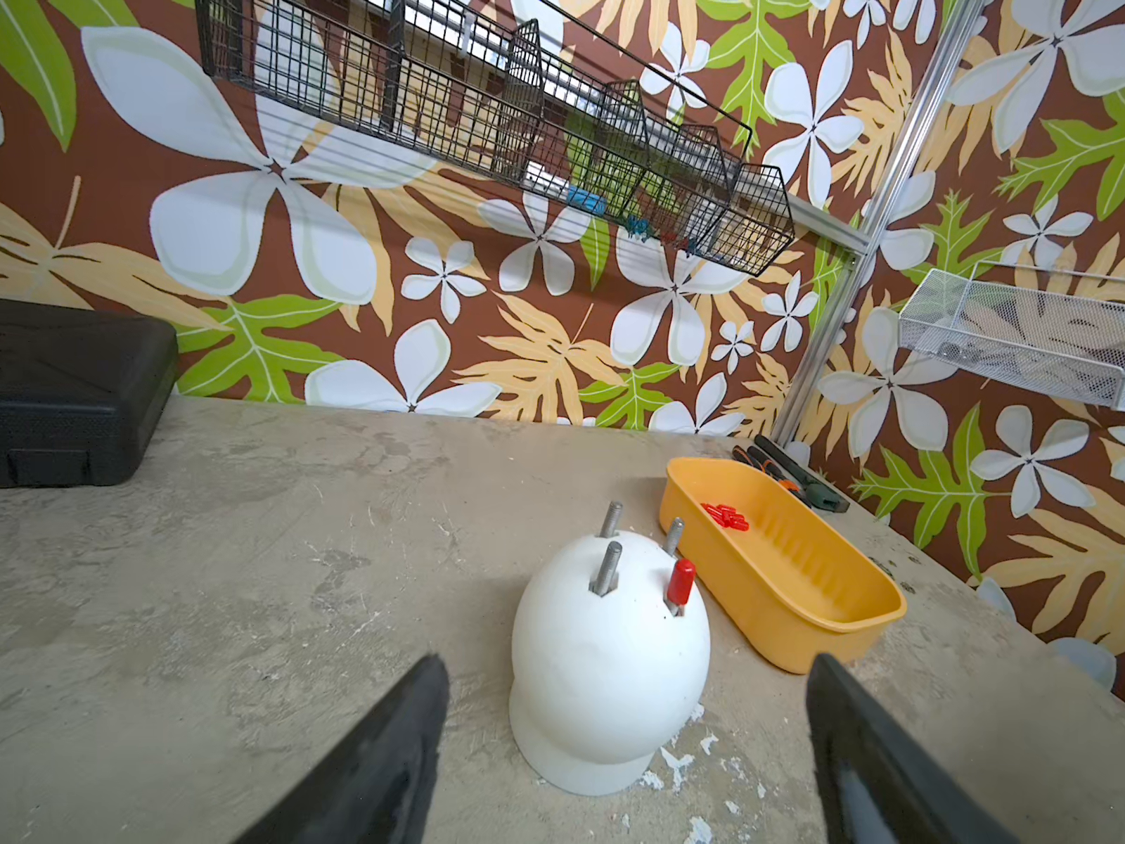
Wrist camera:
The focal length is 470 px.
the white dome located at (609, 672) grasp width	10.9cm
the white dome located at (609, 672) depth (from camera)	23.2cm
